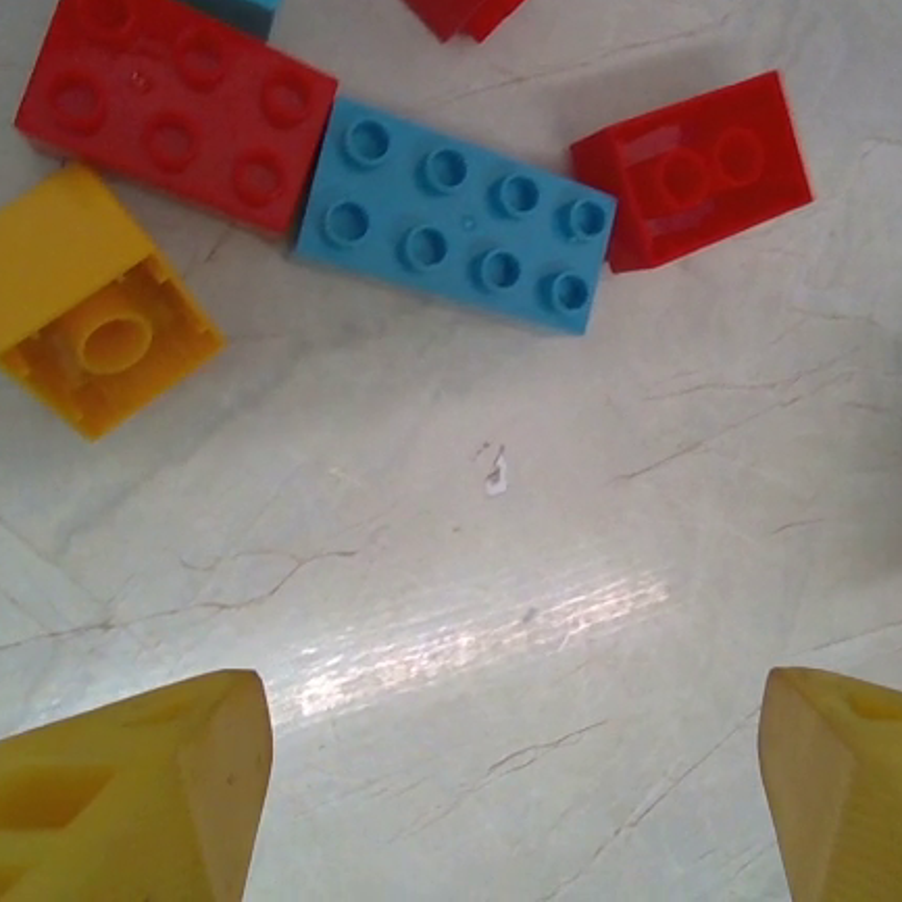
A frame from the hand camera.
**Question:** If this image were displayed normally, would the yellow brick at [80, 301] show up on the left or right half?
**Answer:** Left

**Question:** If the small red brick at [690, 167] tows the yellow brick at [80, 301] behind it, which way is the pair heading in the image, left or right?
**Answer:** Right

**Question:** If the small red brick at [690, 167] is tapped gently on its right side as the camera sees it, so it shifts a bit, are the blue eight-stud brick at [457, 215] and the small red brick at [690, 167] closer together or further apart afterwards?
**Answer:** Closer together

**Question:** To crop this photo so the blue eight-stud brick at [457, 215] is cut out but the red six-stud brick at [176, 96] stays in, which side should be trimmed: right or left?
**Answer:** Right

